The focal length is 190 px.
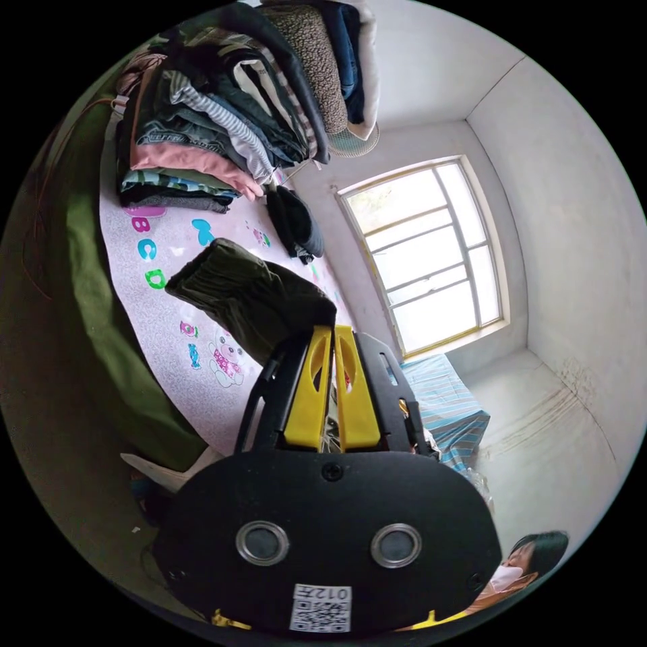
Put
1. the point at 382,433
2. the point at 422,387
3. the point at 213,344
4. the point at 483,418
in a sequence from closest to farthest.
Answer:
the point at 382,433 → the point at 213,344 → the point at 483,418 → the point at 422,387

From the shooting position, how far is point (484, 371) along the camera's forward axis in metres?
2.343

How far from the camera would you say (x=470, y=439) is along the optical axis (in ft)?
4.247

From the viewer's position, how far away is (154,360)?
248mm

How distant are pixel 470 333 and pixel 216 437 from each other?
326.9 centimetres

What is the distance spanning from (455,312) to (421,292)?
641mm

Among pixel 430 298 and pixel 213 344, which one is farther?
pixel 430 298

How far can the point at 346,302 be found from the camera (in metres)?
2.500

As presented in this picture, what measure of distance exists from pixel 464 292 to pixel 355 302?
1.628m

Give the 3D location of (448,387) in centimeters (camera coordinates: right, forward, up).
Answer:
(140.3, 183.9, -66.3)

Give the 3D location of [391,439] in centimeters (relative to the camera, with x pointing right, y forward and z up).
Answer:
(2.4, 6.0, -4.0)

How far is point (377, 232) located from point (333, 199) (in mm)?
740

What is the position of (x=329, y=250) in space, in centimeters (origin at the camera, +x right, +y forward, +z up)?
(6.5, 242.6, 105.7)

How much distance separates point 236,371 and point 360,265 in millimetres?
2301

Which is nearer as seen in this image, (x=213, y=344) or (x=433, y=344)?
(x=213, y=344)

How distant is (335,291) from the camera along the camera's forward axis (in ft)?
7.050

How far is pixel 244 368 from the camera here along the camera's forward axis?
463mm

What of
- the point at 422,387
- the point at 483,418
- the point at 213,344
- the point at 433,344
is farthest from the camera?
the point at 433,344

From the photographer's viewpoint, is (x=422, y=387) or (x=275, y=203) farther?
(x=422, y=387)

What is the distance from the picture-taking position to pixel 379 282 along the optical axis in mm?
2448

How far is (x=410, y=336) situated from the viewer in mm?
2683

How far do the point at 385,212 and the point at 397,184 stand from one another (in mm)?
461

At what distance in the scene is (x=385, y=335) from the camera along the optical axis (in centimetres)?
261.3
